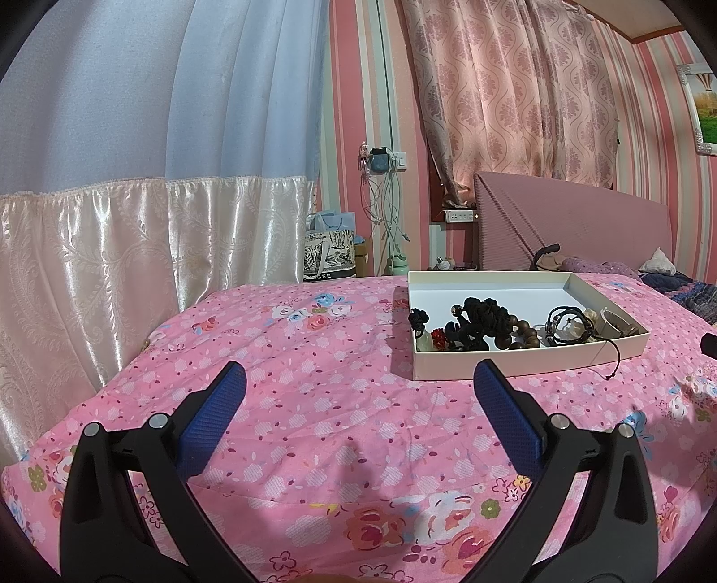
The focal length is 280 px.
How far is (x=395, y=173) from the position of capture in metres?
1.250

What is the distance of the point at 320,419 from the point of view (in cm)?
21.0

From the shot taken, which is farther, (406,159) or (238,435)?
(406,159)

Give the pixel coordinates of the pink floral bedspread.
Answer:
(341,381)

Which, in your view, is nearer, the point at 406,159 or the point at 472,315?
the point at 472,315

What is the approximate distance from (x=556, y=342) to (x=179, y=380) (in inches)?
17.12

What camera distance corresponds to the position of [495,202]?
1.167 meters

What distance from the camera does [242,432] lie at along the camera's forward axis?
0.632ft

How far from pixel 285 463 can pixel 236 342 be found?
0.627 ft

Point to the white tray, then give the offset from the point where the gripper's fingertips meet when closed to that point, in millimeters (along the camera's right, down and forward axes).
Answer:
(529, 359), offset (168, 37, 96)

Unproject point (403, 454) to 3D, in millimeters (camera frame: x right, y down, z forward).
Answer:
(33, 122, 172)

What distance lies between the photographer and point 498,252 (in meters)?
1.199

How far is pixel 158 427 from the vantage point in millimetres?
55

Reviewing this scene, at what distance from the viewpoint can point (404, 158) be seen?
47.66 inches

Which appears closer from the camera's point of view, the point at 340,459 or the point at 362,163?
the point at 340,459

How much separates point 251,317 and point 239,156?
39.3 cm

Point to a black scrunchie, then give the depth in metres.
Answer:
(482, 314), 0.267 metres

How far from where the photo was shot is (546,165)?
3.800 ft

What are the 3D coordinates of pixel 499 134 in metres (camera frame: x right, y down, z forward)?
(0.721, -0.766, 1.125)

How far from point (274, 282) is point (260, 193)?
0.857 feet
